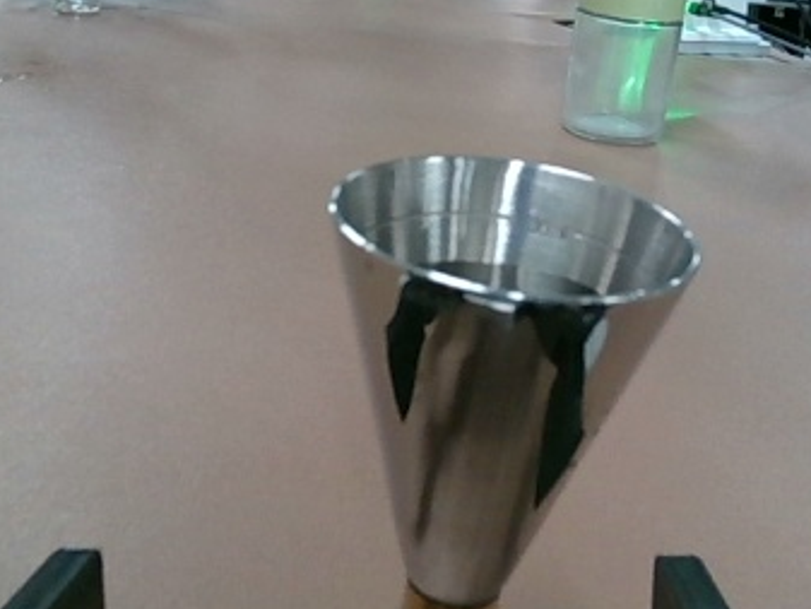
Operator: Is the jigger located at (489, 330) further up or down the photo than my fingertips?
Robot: up
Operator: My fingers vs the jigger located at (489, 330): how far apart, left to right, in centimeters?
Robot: right: 1.6
